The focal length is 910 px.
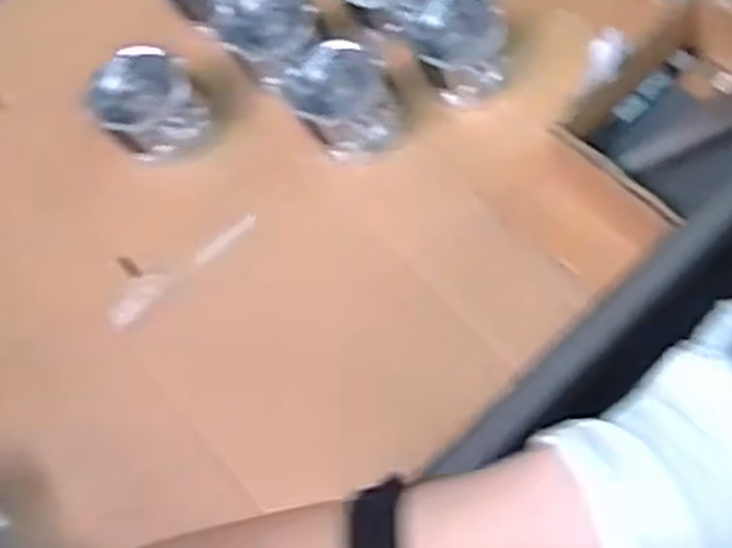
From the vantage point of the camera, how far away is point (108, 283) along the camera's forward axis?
86.6 centimetres

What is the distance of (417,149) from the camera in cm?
83.6

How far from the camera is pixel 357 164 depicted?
84.9 cm

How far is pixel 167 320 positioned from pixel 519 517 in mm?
553

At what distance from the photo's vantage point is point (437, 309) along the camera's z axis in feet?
2.617

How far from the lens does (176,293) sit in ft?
2.778

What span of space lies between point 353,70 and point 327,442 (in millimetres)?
308

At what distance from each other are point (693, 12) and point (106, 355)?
1.847ft

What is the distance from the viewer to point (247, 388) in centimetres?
80.6

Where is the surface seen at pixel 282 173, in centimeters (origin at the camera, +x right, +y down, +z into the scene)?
(-6.7, -9.2, 86.1)

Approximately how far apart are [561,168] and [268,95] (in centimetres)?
28.1

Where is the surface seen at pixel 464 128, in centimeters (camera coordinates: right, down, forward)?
(8.9, -13.1, 82.6)

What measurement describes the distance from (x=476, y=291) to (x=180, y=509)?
26.9 cm

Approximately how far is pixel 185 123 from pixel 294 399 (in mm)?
257

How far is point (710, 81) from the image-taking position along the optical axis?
76.0 cm

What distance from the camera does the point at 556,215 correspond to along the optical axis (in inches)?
30.51

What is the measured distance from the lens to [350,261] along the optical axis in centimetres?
83.0

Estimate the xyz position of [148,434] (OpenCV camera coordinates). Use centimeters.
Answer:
(-15.2, 11.7, 79.8)
